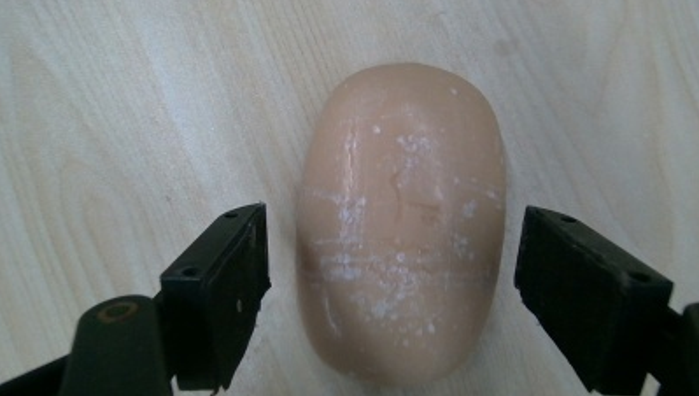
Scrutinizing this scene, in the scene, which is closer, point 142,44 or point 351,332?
point 351,332

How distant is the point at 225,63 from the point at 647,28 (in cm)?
13.9

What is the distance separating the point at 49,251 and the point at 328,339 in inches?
3.83

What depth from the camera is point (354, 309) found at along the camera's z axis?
9.9 centimetres

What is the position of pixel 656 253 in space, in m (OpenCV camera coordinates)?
(0.104, 0.019, 0.127)

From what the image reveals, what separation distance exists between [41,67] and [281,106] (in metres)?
0.077

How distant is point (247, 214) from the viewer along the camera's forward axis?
0.087 meters

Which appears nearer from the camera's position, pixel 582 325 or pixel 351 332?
pixel 582 325

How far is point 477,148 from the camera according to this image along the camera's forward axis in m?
0.101

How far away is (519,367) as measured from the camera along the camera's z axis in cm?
12.8

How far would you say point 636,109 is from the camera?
124 mm

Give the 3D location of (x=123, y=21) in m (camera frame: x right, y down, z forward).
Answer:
(-0.072, -0.056, 0.122)

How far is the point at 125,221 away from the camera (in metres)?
0.125

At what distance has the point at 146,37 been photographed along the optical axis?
0.402ft

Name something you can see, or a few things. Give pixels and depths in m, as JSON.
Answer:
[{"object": "table", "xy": [114, 95], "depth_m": 0.123}]

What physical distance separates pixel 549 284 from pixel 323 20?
0.331 feet

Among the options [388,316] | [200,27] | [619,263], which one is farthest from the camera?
[200,27]

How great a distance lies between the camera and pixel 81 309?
0.414 ft
